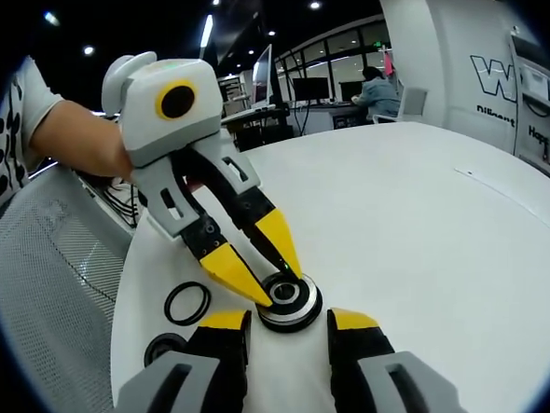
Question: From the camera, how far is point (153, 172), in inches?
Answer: 4.7 in.

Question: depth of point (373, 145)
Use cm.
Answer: 42.8 cm.

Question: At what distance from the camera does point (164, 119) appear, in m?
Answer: 0.101 m.

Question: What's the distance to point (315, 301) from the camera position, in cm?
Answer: 11.0 cm.

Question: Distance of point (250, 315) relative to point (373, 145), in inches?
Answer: 18.3 in.

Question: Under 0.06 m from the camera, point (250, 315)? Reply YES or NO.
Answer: NO.

